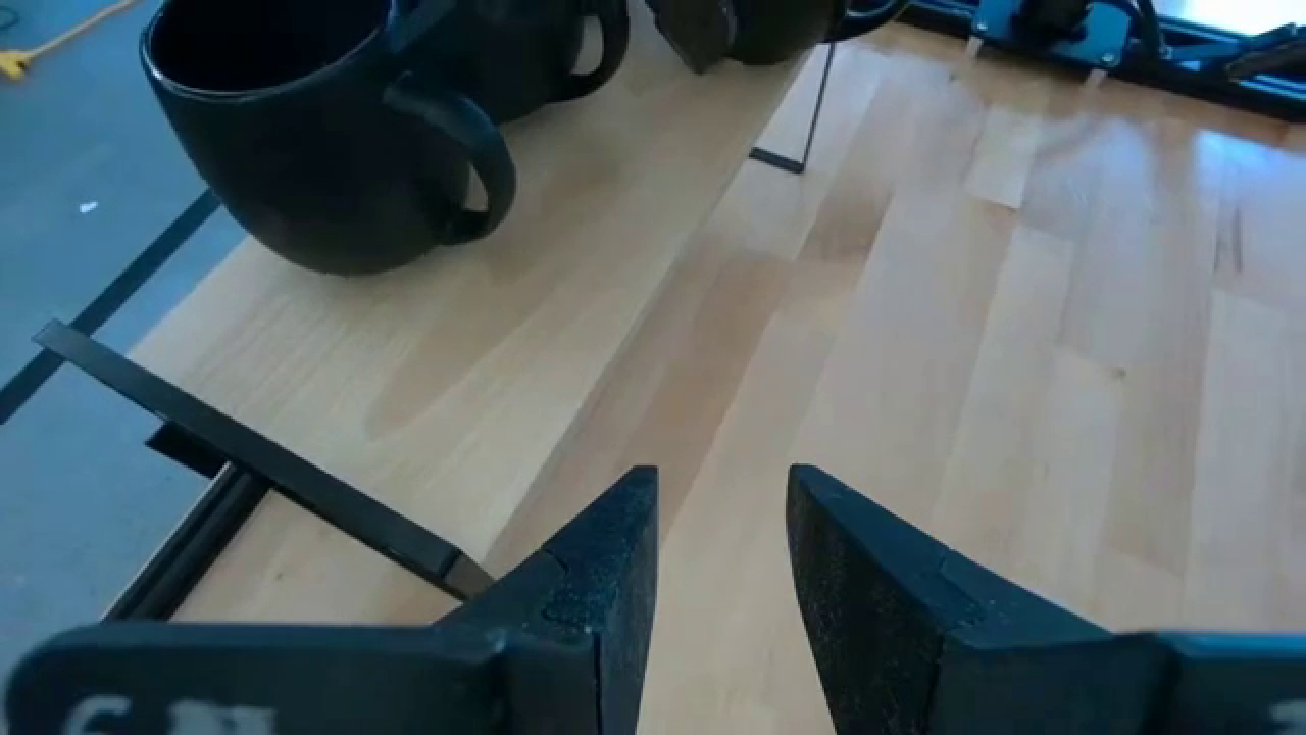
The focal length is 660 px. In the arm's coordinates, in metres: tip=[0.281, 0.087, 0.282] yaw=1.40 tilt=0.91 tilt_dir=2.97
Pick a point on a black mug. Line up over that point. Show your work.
Black mug: pixel (309, 131)
Spot straight below the gripper: (679, 698)
Gap right in the picture ≈ -0.127 m
Gap up in the picture ≈ 0.141 m
Picture right, in the arm's axes = (cos(yaw), sin(yaw)) = (cos(1.40), sin(1.40)) = (0.170, 0.985)
Picture up, in the arm's axes = (-sin(yaw), cos(yaw)) = (-0.985, 0.170)
Move = gap right * picture right + gap up * picture up = -0.127 * (0.170, 0.985) + 0.141 * (-0.985, 0.170) = (-0.160, -0.101) m
Goal = tip + move = (0.281, 0.087) + (-0.160, -0.101) = (0.121, -0.014) m
Distance to move = sqrt((-0.160)^2 + (-0.101)^2) = 0.189 m
Lined up before moving (within 0.02 m)? 0.189 >= 0.02, so no
